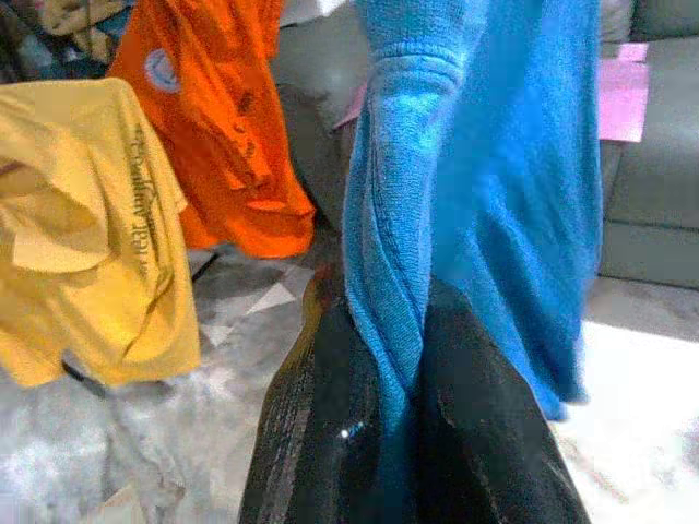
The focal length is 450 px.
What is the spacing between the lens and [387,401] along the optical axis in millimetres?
64

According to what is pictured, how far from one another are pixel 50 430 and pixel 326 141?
961 millimetres

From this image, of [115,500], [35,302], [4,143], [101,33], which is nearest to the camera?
[4,143]

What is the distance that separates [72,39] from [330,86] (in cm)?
76.4

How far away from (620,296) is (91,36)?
4.724ft

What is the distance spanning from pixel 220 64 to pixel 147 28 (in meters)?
0.132

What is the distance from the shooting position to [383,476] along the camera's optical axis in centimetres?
6.3

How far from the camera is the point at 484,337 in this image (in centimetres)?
6.7

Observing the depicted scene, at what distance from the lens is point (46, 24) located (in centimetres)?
115.4

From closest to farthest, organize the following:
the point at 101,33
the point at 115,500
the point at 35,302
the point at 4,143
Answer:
the point at 4,143
the point at 35,302
the point at 115,500
the point at 101,33

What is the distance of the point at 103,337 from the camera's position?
0.735 meters

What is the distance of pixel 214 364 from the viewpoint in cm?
109.6

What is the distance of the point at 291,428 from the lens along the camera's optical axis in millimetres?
56

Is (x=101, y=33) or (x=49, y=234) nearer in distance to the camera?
(x=49, y=234)

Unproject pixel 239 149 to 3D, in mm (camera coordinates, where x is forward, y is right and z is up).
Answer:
(855, -218, 218)

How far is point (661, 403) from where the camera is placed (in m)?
0.806

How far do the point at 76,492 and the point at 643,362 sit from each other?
3.901ft

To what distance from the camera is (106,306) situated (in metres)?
0.714

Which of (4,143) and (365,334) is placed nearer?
(365,334)

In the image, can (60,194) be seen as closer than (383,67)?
No

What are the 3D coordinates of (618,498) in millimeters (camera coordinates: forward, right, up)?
(717, 436, -388)

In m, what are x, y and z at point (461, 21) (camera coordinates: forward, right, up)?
(0.071, 0.018, 0.039)

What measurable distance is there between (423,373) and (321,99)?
3.071 ft
